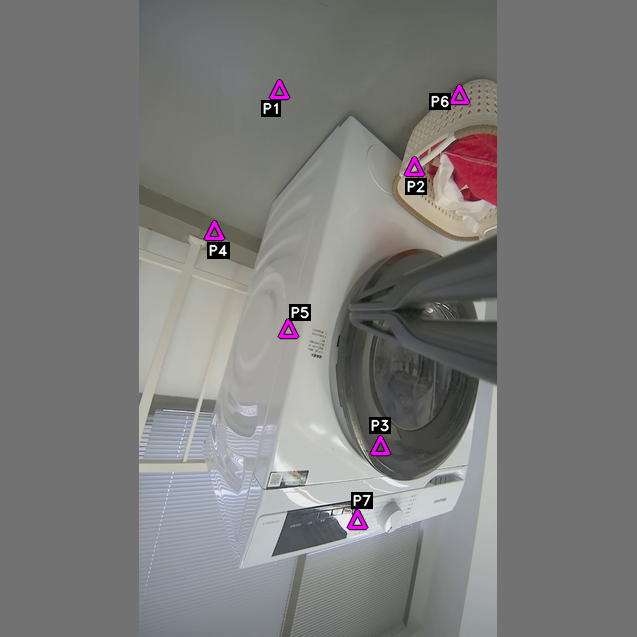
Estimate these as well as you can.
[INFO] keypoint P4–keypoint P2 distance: 109 cm.
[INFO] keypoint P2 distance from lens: 46 cm.
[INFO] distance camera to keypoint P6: 40 cm.
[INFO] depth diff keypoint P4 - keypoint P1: 71 cm.
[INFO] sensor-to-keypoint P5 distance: 46 cm.
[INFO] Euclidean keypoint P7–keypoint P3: 17 cm.
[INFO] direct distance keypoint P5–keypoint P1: 52 cm.
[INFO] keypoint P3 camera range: 45 cm.
